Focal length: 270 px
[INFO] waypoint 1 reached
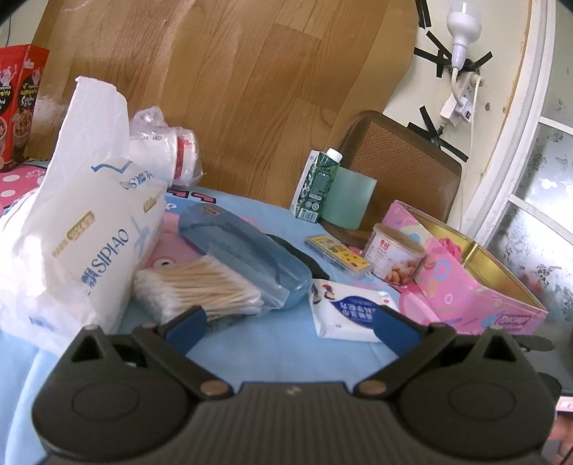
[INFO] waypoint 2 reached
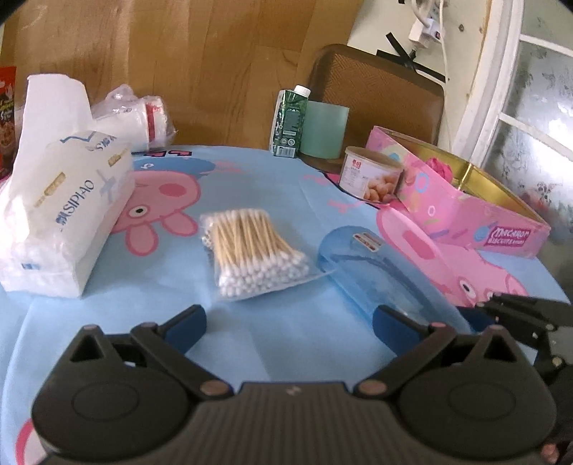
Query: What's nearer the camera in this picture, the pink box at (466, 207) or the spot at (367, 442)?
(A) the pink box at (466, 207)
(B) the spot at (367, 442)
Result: B
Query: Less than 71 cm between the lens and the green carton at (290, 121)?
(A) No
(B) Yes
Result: B
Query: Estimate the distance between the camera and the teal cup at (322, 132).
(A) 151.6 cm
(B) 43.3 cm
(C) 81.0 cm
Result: B
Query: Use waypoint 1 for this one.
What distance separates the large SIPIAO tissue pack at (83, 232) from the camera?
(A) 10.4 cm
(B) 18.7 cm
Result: A
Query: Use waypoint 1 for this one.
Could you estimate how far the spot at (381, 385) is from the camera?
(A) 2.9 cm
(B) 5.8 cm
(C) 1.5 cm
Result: B
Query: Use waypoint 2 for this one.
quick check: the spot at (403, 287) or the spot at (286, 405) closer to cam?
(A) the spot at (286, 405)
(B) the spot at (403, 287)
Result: A
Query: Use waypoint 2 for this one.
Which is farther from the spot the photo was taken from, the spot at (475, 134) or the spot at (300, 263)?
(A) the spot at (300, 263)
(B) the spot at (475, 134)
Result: B
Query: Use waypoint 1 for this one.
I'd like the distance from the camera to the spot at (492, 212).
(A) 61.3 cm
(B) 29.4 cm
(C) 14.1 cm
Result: A
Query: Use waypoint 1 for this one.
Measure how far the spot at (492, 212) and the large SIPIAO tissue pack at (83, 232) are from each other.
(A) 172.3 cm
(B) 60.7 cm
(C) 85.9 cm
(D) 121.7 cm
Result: C
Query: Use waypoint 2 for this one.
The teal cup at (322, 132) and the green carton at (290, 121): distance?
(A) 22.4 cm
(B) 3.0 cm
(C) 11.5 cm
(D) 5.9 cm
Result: D
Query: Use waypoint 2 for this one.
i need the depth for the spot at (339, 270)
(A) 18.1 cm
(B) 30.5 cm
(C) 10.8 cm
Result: A
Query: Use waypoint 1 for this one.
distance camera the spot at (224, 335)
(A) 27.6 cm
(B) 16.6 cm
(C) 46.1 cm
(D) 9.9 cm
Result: B
